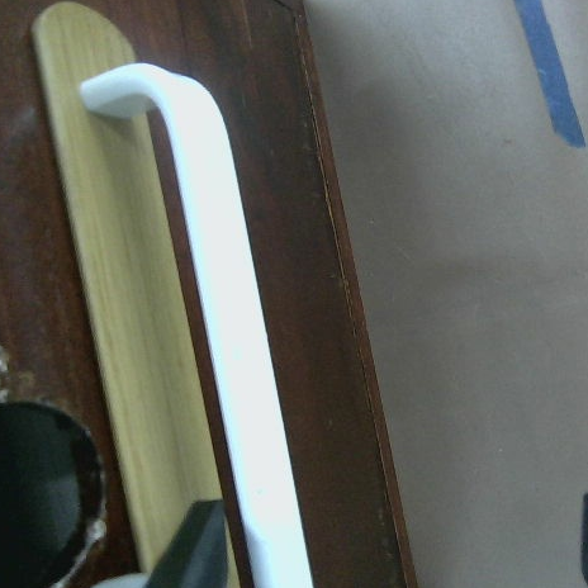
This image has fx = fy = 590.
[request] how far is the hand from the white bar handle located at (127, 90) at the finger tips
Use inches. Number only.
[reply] 5.0
